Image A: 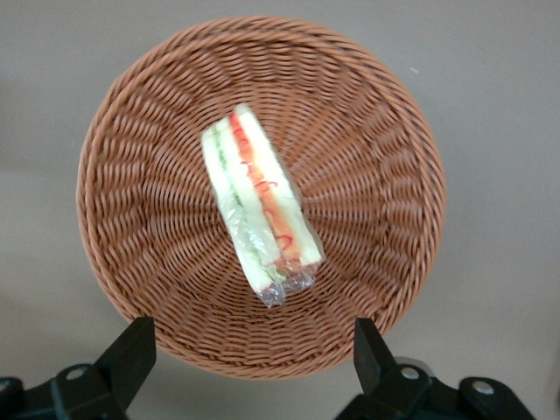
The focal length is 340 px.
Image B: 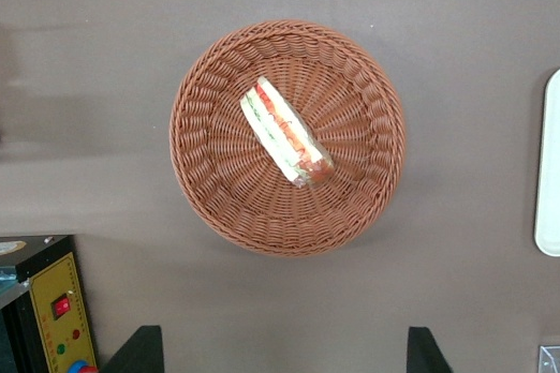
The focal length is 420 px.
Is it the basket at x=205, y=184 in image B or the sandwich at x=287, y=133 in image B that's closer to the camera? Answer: The sandwich
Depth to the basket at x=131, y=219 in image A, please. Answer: 30.5 centimeters
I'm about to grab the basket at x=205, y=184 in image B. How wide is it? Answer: 29.1 centimeters
